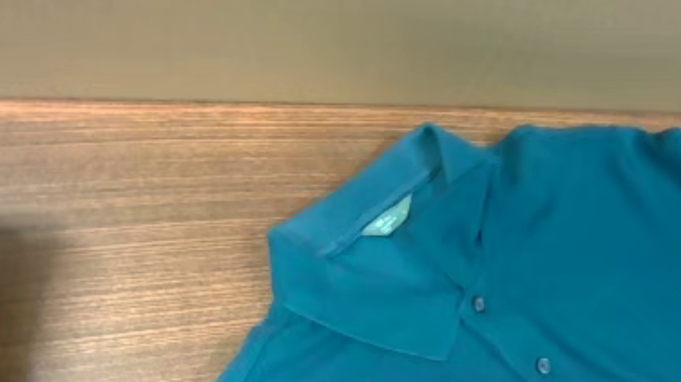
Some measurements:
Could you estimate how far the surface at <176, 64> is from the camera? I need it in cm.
41 centimeters
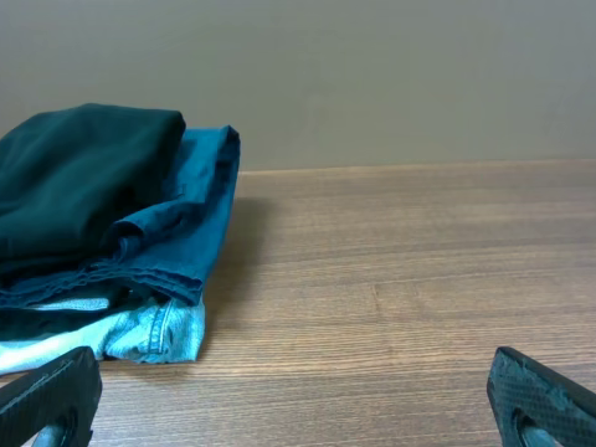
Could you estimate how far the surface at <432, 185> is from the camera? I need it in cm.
55 centimeters
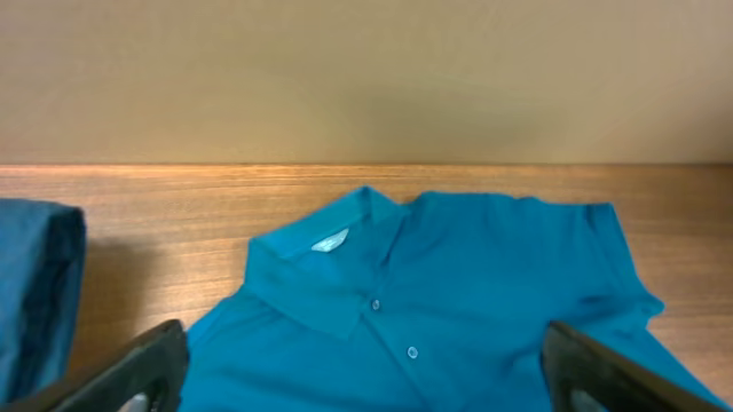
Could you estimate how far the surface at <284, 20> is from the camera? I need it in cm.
29 centimeters
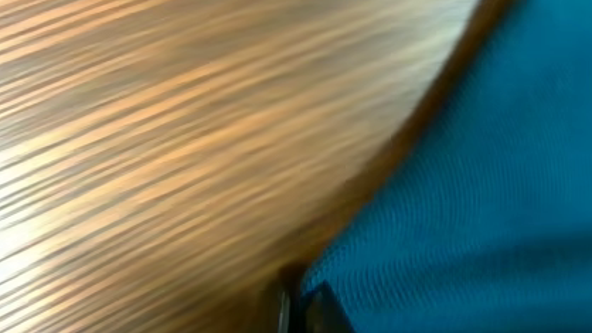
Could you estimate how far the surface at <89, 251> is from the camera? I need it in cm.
9 centimeters
